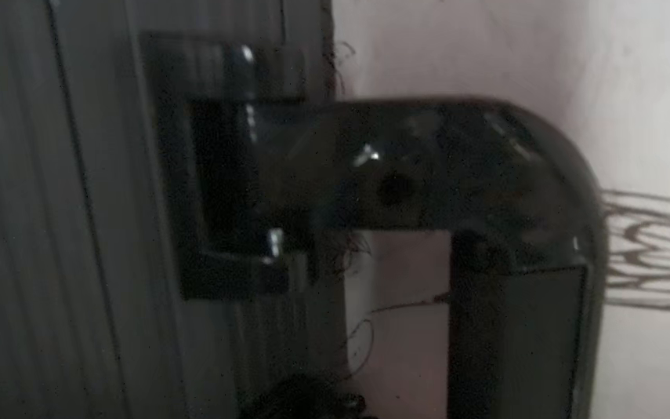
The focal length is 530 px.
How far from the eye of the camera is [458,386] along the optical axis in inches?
3.68

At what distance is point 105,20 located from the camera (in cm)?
7.3

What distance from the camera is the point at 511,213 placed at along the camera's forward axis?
0.08 meters

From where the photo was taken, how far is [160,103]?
0.08 m

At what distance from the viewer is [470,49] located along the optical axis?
0.10 metres

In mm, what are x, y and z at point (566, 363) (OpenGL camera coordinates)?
(40, -25, -86)

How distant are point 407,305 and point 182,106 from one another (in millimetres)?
68

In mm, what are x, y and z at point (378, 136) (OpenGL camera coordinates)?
(7, 10, -79)

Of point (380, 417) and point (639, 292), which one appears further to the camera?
point (380, 417)

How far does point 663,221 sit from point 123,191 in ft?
0.28

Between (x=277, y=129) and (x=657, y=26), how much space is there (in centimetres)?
6.3

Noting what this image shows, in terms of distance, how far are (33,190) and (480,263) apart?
6.2 cm

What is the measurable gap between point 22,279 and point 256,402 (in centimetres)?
5.1

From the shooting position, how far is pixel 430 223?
0.08 m

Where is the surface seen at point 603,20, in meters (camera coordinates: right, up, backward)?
(0.046, 0.030, -0.085)

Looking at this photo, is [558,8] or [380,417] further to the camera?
[380,417]

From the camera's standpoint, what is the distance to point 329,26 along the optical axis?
0.378ft

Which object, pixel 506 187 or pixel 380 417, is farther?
pixel 380 417

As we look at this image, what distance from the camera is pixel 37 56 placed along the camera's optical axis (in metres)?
0.07

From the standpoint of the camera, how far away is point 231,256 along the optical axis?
0.08 meters

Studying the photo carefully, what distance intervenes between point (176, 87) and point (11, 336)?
0.116 feet
